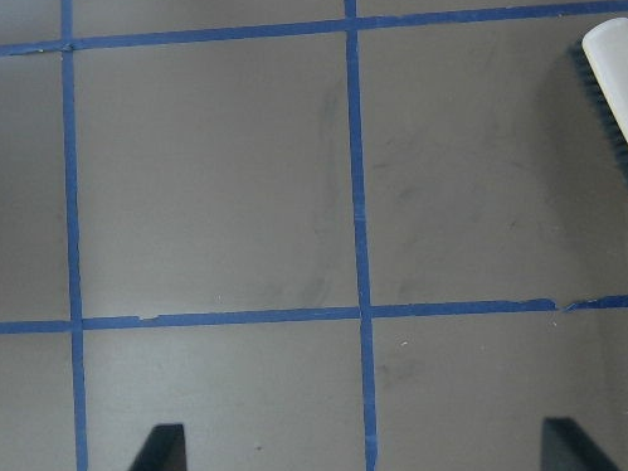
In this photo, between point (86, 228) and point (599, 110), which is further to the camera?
point (86, 228)

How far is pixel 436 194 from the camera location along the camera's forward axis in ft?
1.571

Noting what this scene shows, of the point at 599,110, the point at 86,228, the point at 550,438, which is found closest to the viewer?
the point at 550,438

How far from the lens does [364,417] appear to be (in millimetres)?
487

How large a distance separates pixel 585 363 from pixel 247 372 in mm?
278

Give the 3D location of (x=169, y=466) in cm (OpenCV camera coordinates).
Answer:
(-3.2, 5.1, 13.0)

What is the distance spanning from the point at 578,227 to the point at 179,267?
1.089 feet

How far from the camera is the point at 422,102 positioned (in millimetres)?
477

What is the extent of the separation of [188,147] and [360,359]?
0.229 meters

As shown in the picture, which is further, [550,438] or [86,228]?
[86,228]

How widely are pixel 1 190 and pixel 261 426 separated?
11.82 inches

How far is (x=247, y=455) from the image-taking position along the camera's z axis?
0.495 m

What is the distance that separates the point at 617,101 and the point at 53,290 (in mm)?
477

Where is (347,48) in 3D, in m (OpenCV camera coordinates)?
(0.028, -0.156, 0.481)

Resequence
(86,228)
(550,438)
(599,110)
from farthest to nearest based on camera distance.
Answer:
(86,228) > (599,110) > (550,438)

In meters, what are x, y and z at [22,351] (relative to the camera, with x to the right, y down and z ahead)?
(-0.251, 0.100, 0.506)

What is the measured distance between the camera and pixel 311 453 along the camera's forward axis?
491 millimetres

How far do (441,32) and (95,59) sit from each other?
29.4 cm

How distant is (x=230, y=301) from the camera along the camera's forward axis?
1.618 feet

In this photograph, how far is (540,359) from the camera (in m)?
0.476

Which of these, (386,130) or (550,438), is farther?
(386,130)

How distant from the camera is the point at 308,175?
486 millimetres

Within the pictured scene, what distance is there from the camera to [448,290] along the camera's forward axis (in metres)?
0.480
